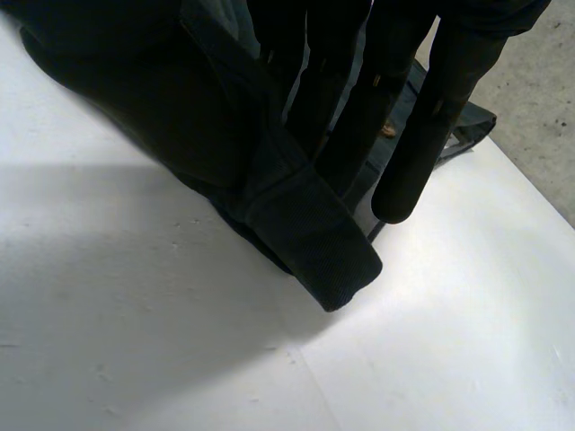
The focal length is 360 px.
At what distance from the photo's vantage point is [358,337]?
0.427 ft

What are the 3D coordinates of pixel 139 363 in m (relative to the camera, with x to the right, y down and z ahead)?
(-0.038, 0.039, 0.092)

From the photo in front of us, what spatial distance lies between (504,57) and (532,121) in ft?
0.351

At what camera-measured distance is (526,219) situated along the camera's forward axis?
35.7 centimetres

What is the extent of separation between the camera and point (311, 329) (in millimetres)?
123

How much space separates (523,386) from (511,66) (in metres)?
0.513

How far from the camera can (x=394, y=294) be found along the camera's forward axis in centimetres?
15.8

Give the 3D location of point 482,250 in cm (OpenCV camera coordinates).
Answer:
(13.4, 2.6, 23.9)

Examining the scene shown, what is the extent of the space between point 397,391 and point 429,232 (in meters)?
0.111

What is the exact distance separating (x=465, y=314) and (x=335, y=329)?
3.61 inches

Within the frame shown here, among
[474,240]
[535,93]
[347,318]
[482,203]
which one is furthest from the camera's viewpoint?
[535,93]

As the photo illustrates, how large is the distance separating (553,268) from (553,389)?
0.531ft

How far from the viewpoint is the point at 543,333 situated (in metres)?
0.215

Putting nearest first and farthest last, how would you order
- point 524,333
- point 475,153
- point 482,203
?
point 524,333 → point 482,203 → point 475,153

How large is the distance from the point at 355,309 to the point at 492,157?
40.7cm

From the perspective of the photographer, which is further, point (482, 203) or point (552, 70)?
point (552, 70)

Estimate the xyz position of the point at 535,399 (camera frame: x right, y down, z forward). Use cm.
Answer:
(12.1, 9.0, 16.8)

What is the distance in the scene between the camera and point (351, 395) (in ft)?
0.373

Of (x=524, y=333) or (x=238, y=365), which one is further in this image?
(x=524, y=333)

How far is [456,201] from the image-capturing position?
26.9 cm

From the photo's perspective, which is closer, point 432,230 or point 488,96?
point 432,230

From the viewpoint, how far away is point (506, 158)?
518mm

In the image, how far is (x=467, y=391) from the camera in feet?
0.475
